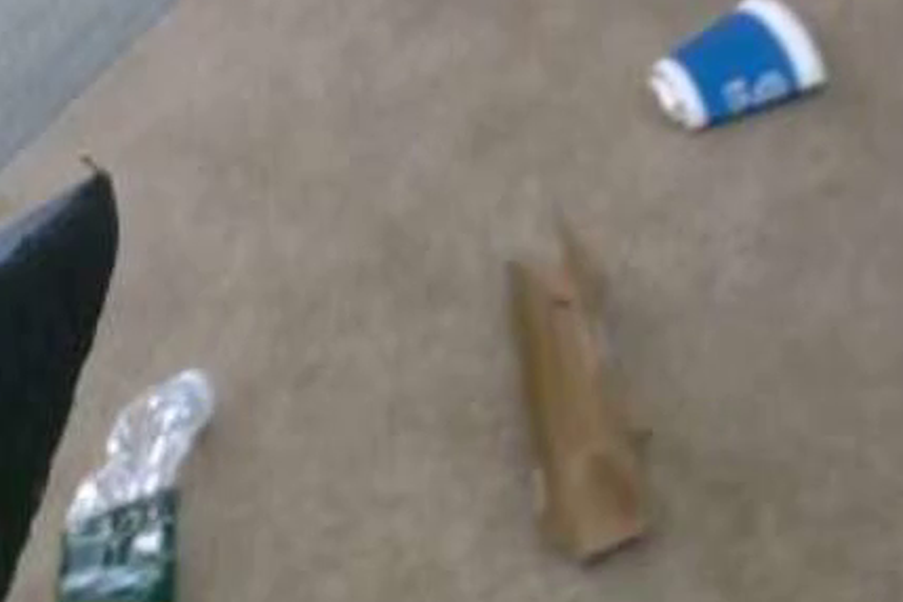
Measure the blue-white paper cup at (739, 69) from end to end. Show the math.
Physical size ≈ 12.3 cm
Edge pixels: (670, 116), (803, 28)
Size in pixels = sqrt((803 - 670)^2 + (116 - 28)^2) = 159 px
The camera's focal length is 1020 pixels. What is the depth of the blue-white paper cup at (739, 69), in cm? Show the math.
Distance from the camera = focal length * physical size / size in pixels = 1020 * 12.3 / 159 = 78.9 cm
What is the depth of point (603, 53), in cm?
90.7
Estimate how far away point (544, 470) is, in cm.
59.4
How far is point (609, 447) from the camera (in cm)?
59.1
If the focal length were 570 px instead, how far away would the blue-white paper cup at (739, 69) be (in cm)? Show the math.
Distance from the camera = focal length * physical size / size in pixels = 570 * 12.3 / 159 = 44.1 cm
